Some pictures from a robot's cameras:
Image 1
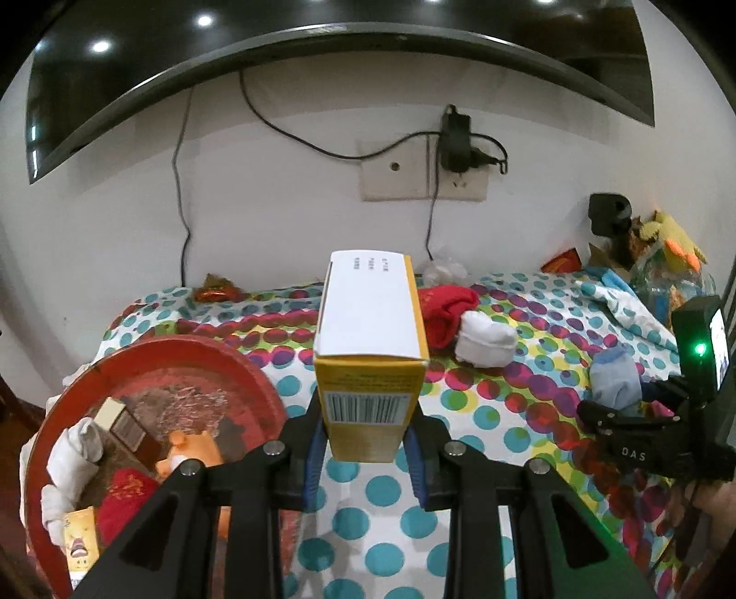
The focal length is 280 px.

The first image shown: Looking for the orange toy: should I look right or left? left
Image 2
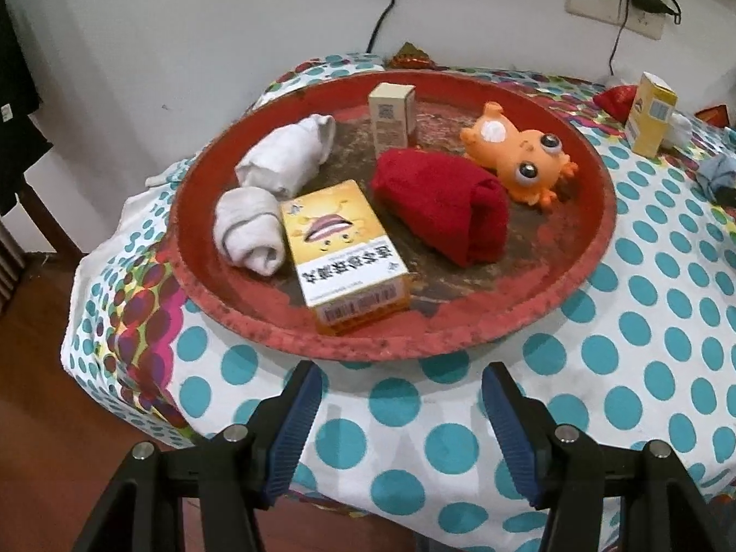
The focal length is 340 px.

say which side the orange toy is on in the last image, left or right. right
